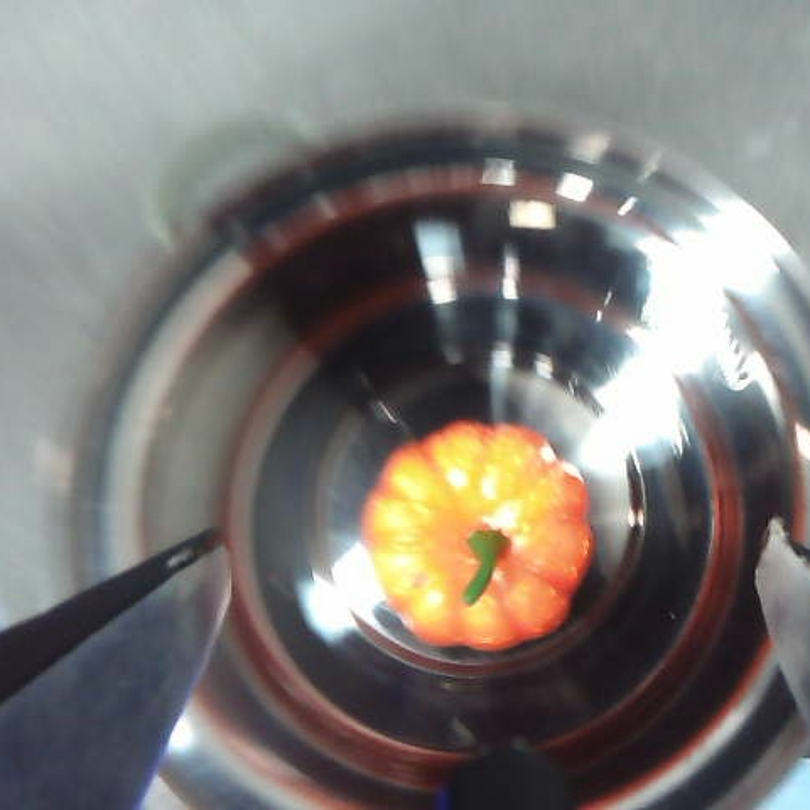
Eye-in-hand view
> Is the gripper going to be short of the orange pumpkin at (x=478, y=534) even after moving 2 inches in the direction it points? Yes or no?
Yes.
> Where is the orange pumpkin at (x=478, y=534) left-right relative to the gripper fingers, and how far?
Left: 0.2 inches.
